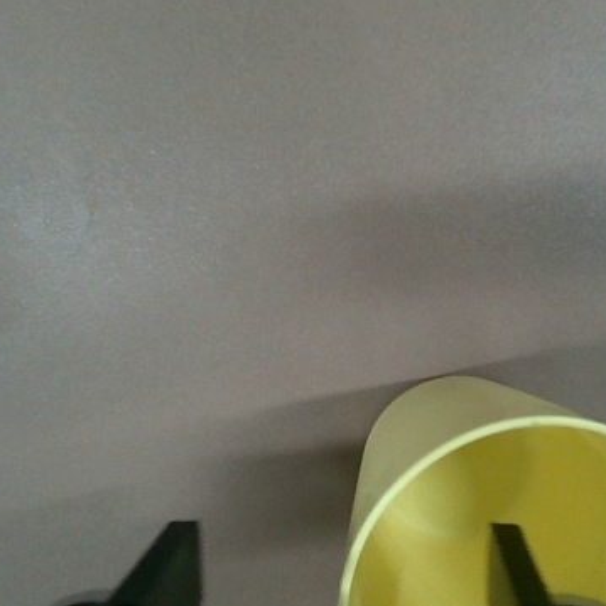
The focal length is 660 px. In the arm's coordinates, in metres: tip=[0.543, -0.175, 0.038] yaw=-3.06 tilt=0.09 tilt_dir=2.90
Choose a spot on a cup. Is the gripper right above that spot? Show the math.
Cup: pixel (579, 492)
Going straight down, the gripper lands at: (342, 575)
Error right in the image ≈ 0.066 m
Error up in the image ≈ 0.014 m
Image right, in the arm's axes = (cos(yaw), sin(yaw)) = (cos(-3.06), sin(-3.06)) = (-0.997, -0.082)
Image up, in the arm's axes = (-sin(yaw), cos(yaw)) = (0.082, -0.997)
Move = error right × image right + error up × image up = 0.066 × (-0.997, -0.082) + 0.014 × (0.082, -0.997) = (-0.065, -0.019) m
Goal = tip + move = (0.543, -0.175) + (-0.065, -0.019) = (0.478, -0.194) m
Distance to move = √((-0.065)² + (-0.019)²) = 0.068 m
Lined up (within 0.02 m)? 0.068 ≥ 0.02, so no
